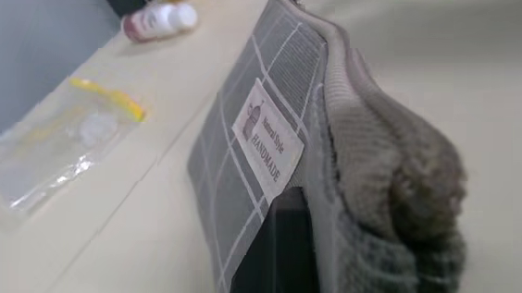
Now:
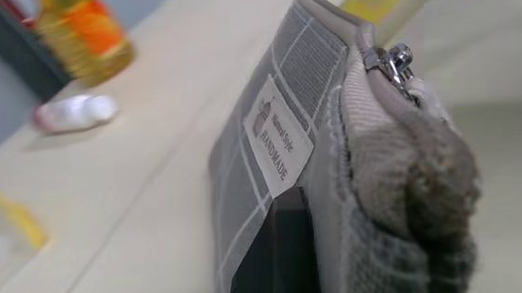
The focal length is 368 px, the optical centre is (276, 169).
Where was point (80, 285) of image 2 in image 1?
[175, 143]
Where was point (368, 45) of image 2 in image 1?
moved
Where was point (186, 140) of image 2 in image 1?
hidden
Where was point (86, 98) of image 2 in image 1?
[172, 8]
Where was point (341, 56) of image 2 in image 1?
moved
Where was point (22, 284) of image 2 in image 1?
[129, 144]
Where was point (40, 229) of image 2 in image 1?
[139, 108]
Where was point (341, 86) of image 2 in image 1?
moved
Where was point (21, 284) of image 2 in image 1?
[128, 144]
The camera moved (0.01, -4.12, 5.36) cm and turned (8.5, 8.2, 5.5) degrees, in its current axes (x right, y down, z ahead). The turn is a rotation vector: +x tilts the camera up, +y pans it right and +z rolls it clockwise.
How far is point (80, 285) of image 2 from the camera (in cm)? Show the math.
Match in image 1: (175, 143)
Lens distortion: small
With the camera's turn undone = (175, 143) rotated by (-8.5, -8.2, -5.5) degrees = (116, 211)
Disparity in y = 211 - 285 = -74 px
Pixels from centre = 211 - 169 = 42 px
Depth = (focal length * move down - pixels from centre * move ahead) / disparity = (368 * (-4.12) - 42 * 5.36) / (-74) = (-1516.16 - 225.12) / (-74) = -1741.28 / (-74) = 23.5 cm
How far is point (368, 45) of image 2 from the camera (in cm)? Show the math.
Match in image 1: it moved, so can't triangulate
Estimated depth ≈ 9.5 cm
